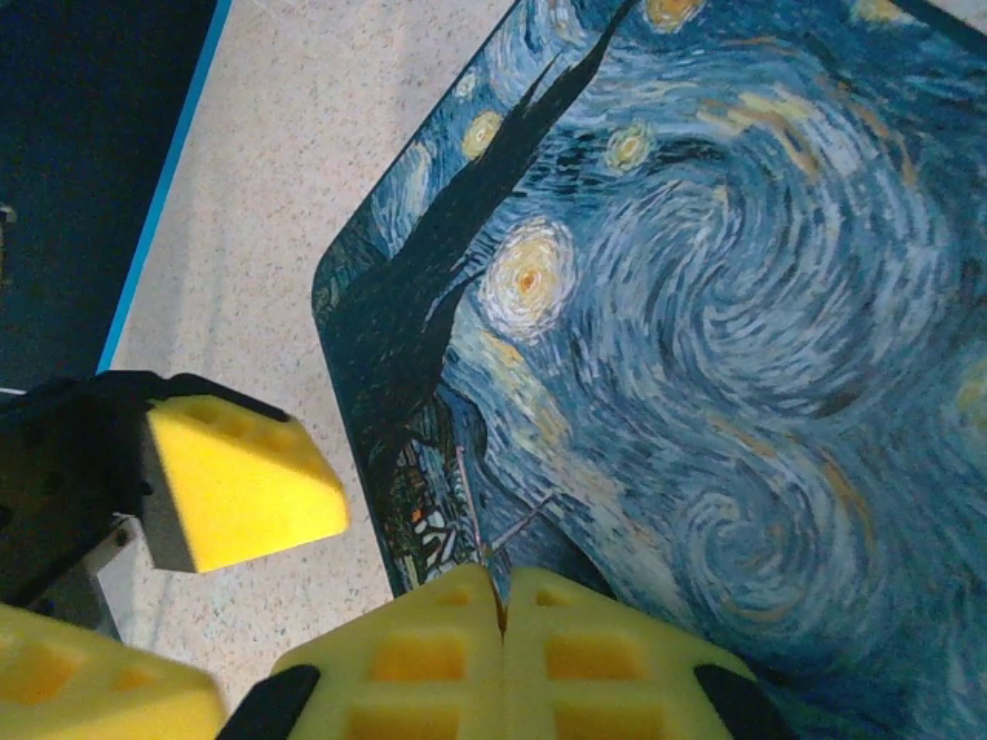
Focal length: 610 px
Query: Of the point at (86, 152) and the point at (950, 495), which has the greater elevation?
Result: point at (950, 495)
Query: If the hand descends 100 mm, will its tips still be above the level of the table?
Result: No
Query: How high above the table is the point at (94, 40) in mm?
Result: 70
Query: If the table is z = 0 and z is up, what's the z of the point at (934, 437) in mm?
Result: 75
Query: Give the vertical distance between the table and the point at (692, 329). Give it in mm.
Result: 74
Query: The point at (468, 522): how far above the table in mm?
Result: 75
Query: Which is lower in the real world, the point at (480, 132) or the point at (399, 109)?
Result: point at (399, 109)
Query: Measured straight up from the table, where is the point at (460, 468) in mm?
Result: 75
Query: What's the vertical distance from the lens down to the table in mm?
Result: 158
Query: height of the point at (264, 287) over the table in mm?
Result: 0
